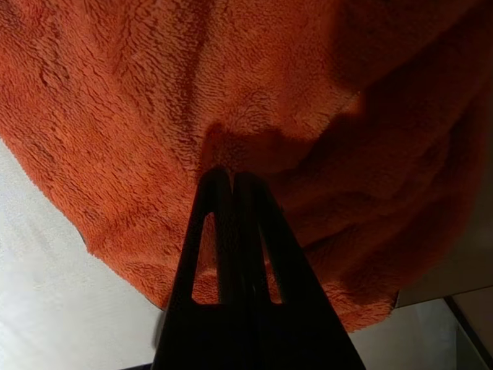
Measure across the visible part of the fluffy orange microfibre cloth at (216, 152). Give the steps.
Real size ≈ 18.0 cm
Edge pixels: (12, 152), (483, 152)
Size in pixels = 483 − 12 = 471 px
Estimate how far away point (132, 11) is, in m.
0.130
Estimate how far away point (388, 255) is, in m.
0.161
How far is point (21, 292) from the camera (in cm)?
21.9
